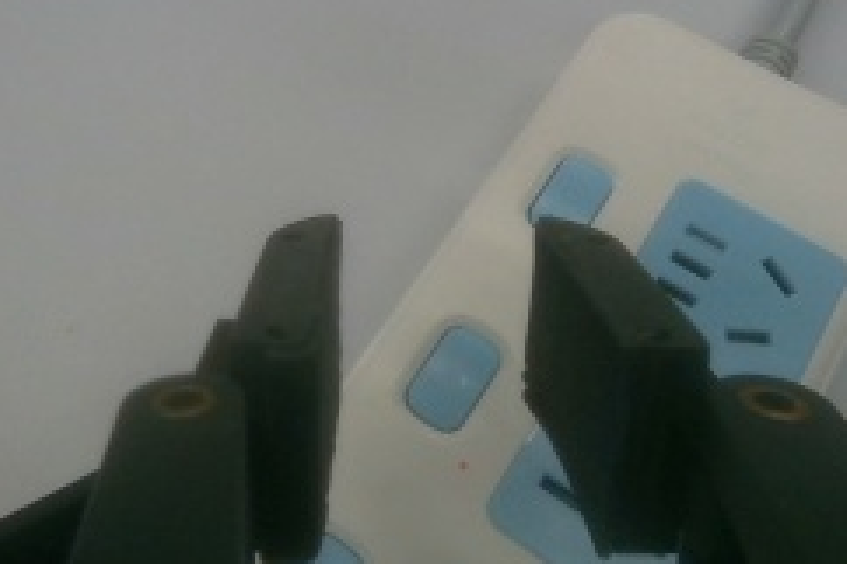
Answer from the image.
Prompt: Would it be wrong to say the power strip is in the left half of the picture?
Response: yes

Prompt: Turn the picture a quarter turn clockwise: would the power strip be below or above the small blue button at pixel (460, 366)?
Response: below

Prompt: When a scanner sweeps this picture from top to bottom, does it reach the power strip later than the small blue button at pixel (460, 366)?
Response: no

